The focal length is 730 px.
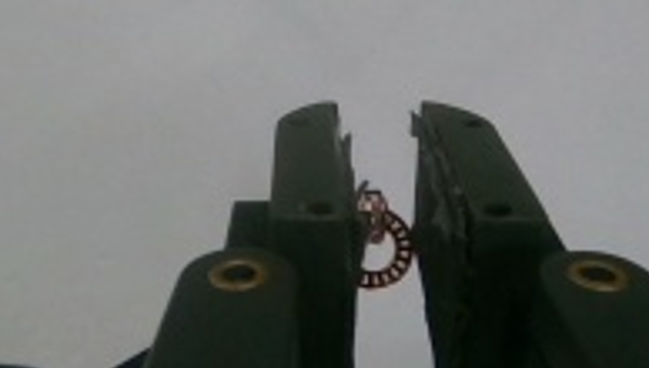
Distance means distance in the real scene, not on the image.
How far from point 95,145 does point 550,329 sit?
172 mm

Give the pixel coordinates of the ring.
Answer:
[386, 252]

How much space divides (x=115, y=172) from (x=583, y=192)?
0.148 metres

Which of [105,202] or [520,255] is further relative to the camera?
[105,202]

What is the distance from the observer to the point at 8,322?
19.4 centimetres

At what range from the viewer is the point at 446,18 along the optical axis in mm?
255

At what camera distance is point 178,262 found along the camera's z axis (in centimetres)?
20.7

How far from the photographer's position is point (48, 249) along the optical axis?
203mm

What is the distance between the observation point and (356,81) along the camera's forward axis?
239 millimetres

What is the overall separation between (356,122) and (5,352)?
0.121 meters

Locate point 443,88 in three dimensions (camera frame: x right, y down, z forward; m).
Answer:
(0.040, -0.032, 0.243)

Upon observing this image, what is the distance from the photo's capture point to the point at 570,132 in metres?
0.245

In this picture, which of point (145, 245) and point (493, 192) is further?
point (145, 245)

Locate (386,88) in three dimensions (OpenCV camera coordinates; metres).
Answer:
(0.021, -0.031, 0.240)

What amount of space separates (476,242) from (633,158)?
187 mm

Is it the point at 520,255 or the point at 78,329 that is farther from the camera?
the point at 78,329

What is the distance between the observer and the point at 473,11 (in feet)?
0.844

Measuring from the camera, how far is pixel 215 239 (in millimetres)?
211
